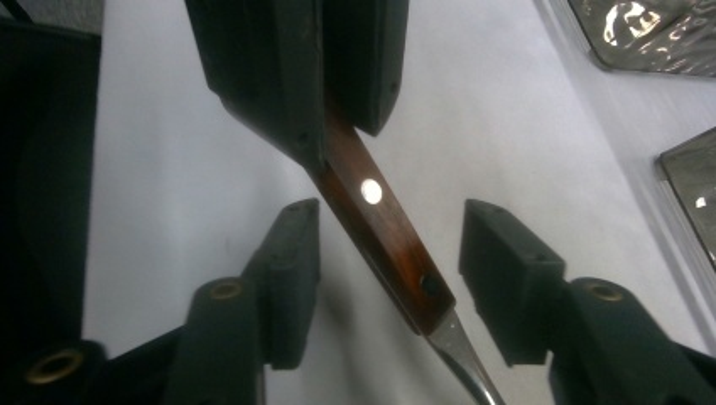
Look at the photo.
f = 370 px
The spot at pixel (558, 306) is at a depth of 0.064 meters.
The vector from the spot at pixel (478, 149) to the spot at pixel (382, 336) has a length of 0.088 meters.
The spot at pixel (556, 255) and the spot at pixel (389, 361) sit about 0.064 meters from each other.
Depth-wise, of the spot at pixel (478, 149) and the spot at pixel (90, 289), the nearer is the spot at pixel (90, 289).
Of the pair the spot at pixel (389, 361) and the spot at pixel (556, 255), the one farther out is the spot at pixel (389, 361).
